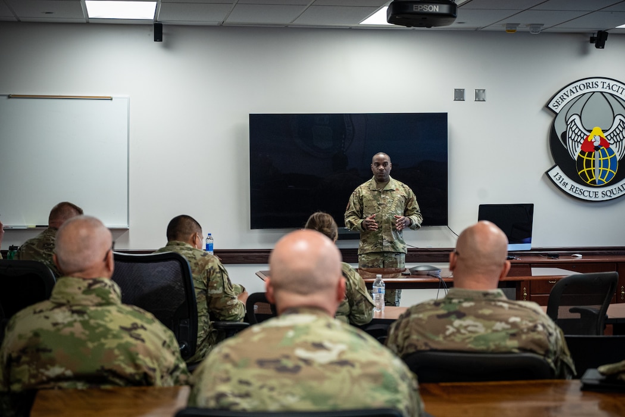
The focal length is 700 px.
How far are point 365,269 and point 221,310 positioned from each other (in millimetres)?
2018

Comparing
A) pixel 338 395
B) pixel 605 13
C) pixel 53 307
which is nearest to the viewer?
pixel 338 395

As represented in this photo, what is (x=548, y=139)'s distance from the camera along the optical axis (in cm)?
737

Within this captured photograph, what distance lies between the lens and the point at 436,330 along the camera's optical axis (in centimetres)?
220

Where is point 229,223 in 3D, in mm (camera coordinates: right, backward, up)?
(-821, -6887, -150)

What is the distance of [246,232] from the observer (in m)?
6.92

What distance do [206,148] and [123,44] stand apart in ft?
4.12

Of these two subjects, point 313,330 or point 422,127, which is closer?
point 313,330

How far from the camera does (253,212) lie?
6.86 metres

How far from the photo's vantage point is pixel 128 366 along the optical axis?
202 centimetres

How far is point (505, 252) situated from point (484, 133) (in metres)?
5.10

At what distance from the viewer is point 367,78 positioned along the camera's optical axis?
23.2ft

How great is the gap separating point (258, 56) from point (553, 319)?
4.27 m

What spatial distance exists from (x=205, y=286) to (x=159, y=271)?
1.53 feet

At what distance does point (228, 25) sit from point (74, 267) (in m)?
4.98

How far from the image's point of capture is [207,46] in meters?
6.81

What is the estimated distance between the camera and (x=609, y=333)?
4.62 m

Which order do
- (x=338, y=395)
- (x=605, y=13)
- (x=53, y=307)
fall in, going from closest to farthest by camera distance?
(x=338, y=395) → (x=53, y=307) → (x=605, y=13)

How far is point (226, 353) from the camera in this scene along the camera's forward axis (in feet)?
4.73

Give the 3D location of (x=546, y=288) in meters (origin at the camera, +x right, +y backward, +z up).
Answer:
(1.81, -5.38, -0.62)

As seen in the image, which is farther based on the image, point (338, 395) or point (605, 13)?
point (605, 13)

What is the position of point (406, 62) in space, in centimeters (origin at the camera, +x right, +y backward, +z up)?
(97, -714, 150)
